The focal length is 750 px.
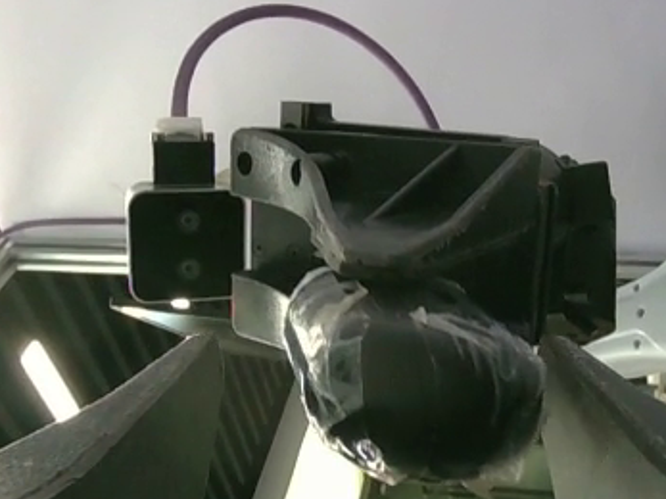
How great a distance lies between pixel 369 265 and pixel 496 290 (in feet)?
0.243

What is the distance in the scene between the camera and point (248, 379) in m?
4.293

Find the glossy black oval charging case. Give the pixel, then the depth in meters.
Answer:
(415, 379), 0.109 meters

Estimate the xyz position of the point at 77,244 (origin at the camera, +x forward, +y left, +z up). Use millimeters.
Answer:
(947, 312, 6)

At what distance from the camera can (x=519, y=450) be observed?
114 millimetres

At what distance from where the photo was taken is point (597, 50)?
0.644m

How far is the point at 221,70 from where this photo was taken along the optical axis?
0.749m

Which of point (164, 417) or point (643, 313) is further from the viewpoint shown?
point (643, 313)

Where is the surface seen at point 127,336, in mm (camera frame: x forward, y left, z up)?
(3595, 955, -408)

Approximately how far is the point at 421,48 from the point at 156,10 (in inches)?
9.99

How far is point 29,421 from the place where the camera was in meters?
2.989

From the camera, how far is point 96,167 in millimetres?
877

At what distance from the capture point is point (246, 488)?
4.378 metres

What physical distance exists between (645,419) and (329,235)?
85 mm

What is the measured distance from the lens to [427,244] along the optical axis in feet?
0.490

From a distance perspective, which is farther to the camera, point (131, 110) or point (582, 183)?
point (131, 110)

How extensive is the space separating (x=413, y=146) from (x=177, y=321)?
0.412ft

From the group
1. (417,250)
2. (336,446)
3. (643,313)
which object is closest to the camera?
(336,446)
